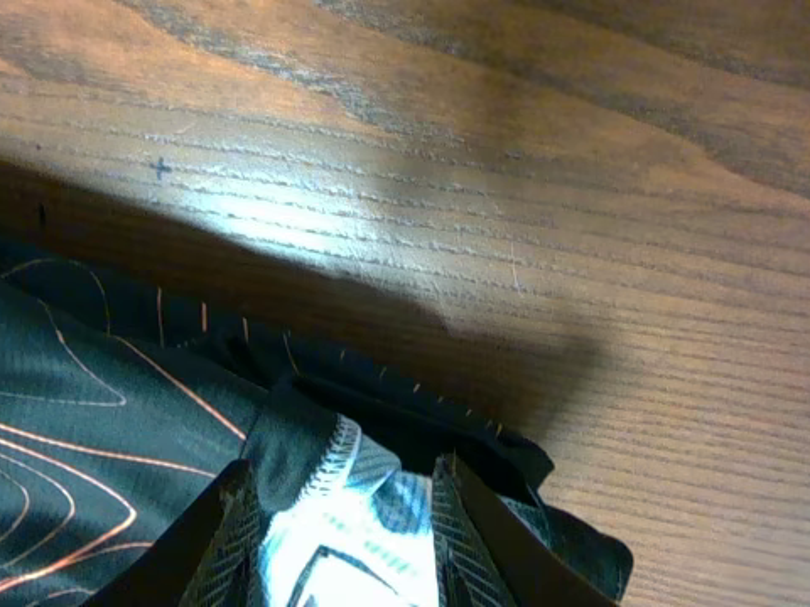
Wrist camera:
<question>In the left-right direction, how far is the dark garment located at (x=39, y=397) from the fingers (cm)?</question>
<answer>7.2cm left</answer>
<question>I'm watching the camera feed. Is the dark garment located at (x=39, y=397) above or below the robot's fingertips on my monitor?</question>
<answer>above</answer>
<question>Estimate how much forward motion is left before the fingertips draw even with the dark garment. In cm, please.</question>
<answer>3.7cm</answer>
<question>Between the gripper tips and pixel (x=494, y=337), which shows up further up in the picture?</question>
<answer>pixel (x=494, y=337)</answer>
